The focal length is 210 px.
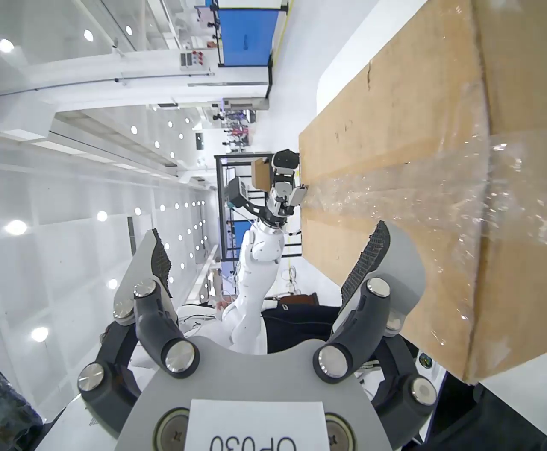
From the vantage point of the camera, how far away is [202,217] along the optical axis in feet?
21.381

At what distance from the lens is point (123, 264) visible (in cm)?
412.4

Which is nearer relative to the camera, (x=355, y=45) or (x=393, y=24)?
(x=393, y=24)

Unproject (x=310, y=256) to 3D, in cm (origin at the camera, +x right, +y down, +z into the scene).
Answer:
(8.5, 7.2, 37.3)

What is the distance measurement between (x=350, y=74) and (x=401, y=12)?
182mm

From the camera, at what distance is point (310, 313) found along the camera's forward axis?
990 mm

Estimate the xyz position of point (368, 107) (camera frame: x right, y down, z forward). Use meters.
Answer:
(0.099, -0.104, 0.184)

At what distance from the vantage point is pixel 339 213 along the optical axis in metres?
0.259

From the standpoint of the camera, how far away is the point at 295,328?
933mm

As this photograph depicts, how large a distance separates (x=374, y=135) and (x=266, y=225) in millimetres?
349

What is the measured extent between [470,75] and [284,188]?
0.358m

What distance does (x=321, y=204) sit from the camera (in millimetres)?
313

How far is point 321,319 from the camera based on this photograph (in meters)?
0.979

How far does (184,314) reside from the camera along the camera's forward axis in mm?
1145

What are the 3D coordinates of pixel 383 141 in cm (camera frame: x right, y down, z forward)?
(10.4, -6.6, 17.0)

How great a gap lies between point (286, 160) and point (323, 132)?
17.0 centimetres

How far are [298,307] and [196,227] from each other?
5.950m

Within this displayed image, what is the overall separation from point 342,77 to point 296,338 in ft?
3.280

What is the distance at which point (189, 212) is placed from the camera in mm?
6463
